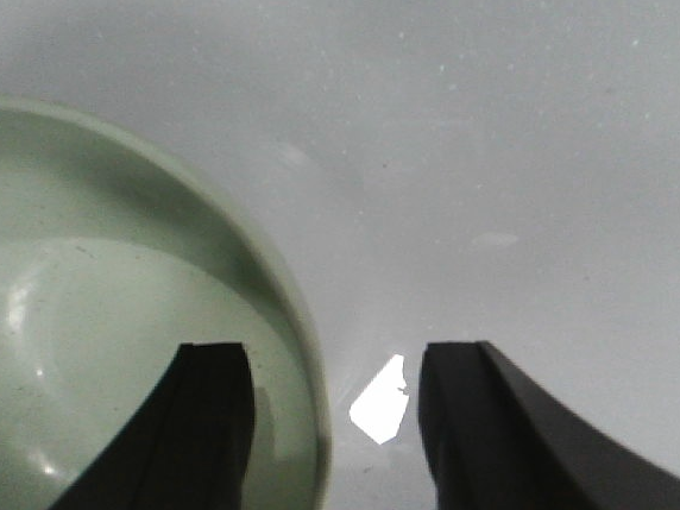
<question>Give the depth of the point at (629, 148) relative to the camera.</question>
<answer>155 millimeters.</answer>
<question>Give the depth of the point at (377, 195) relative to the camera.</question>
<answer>166 millimeters.</answer>
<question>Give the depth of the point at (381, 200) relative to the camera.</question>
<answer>166 millimeters.</answer>
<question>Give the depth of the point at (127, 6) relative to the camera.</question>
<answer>163 millimeters.</answer>
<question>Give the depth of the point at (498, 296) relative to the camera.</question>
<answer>167 millimeters.</answer>
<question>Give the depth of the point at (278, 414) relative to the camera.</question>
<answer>170 millimeters.</answer>
